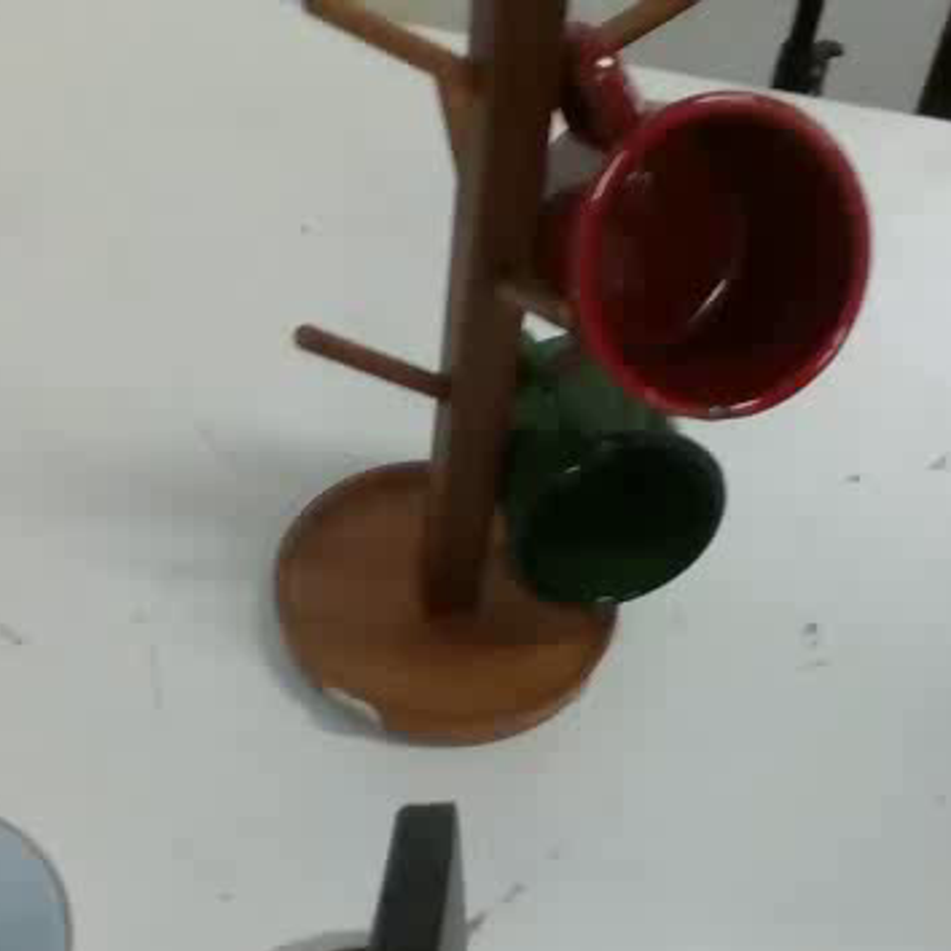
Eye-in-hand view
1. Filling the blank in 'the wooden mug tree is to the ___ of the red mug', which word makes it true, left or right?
Left.
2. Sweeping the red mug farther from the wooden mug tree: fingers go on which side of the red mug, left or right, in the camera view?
Left.
